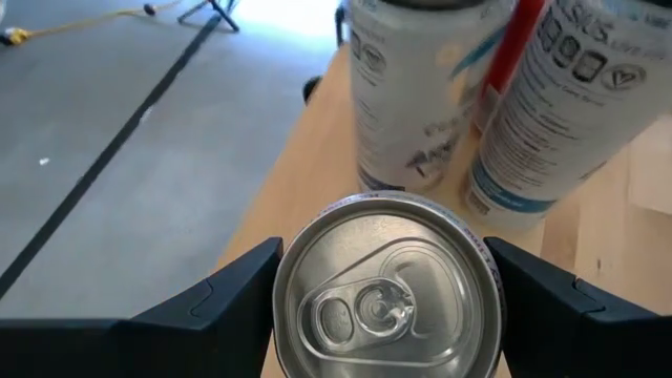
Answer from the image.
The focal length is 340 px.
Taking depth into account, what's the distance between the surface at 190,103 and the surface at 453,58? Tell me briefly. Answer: 162.9 cm or so.
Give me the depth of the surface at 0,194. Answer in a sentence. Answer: I'd estimate 135.3 cm.
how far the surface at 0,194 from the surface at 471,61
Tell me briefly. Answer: Around 187.3 cm, point to point.
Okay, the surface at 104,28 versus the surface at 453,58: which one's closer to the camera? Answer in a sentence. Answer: The surface at 453,58 is nearer.
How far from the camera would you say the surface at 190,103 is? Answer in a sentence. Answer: It's roughly 153.2 cm from the lens.
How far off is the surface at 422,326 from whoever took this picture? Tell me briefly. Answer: Approximately 8.0 cm.
